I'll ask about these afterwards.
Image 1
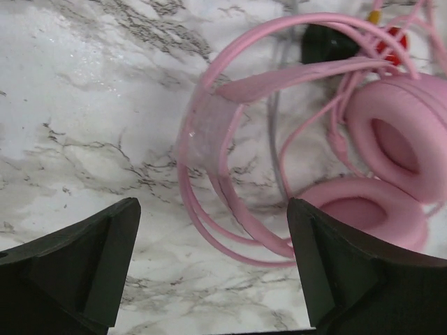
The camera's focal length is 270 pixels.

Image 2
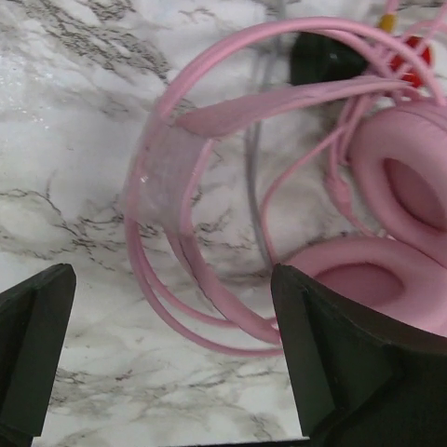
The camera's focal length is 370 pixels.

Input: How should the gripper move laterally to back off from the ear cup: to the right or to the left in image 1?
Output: left
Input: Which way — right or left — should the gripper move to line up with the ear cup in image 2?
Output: right
